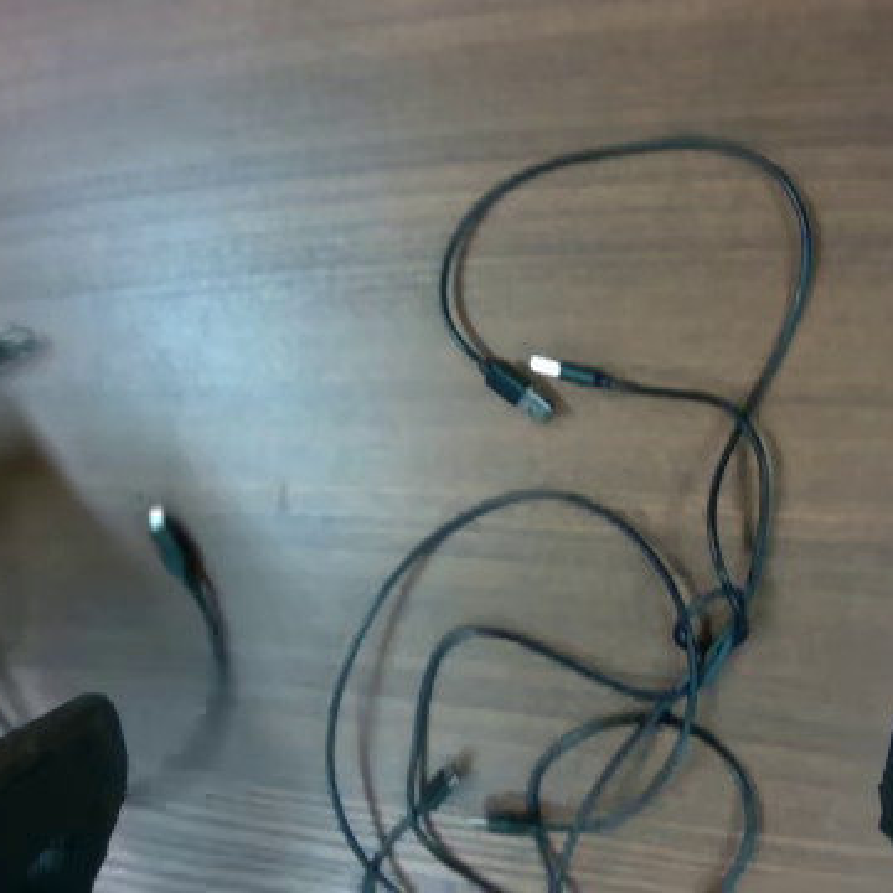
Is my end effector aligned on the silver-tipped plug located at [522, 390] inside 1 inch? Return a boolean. false
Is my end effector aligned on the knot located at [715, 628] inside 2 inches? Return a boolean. false
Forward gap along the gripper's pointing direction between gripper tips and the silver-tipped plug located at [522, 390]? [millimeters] about 241 millimeters
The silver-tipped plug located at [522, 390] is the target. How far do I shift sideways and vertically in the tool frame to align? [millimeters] 1 millimeter to the right; 47 millimeters down
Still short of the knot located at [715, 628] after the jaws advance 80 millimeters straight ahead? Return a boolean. true
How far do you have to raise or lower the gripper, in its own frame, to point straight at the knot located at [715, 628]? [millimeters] 129 millimeters down
